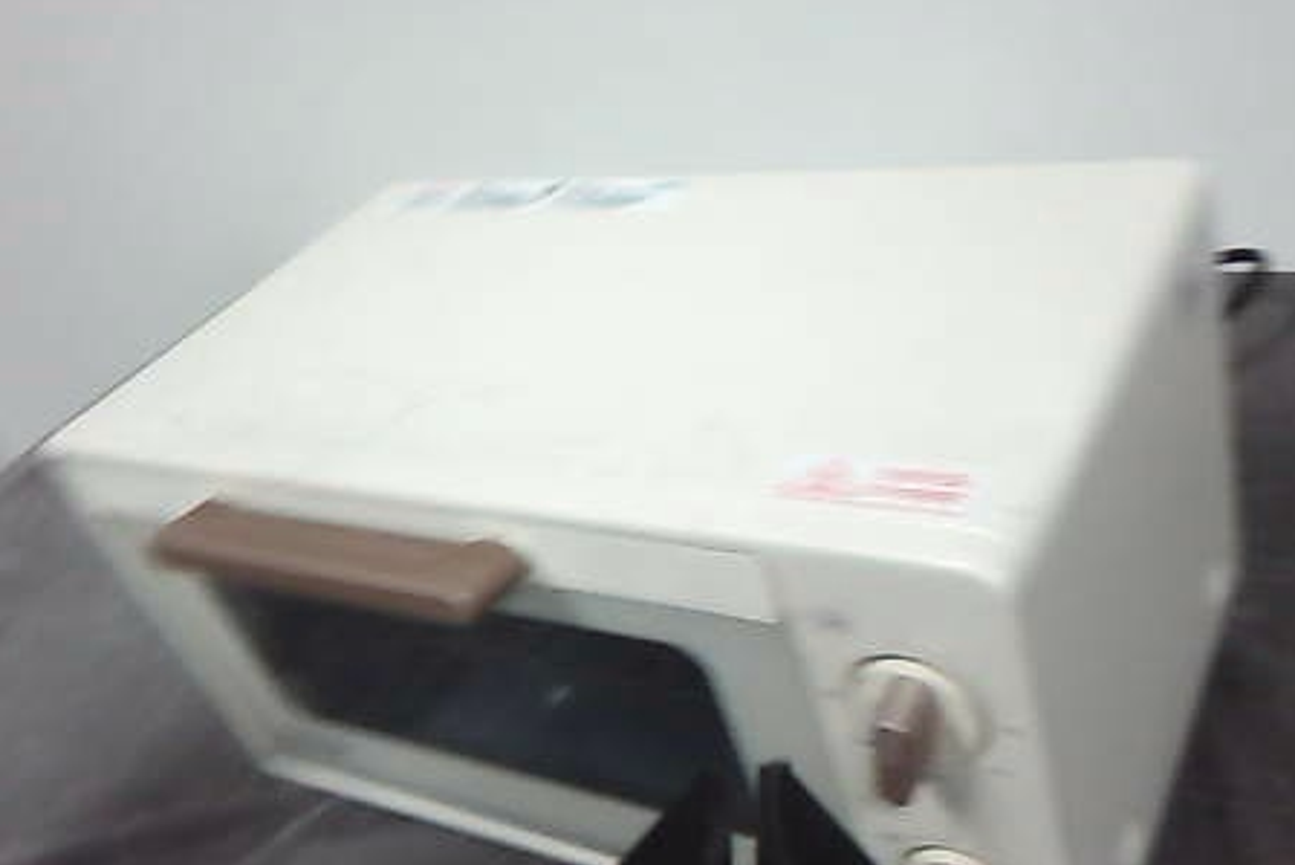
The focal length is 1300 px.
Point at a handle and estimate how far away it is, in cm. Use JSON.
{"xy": [435, 580], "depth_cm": 36.5}
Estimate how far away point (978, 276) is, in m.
0.40
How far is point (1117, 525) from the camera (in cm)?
35.3
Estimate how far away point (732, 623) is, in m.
0.35
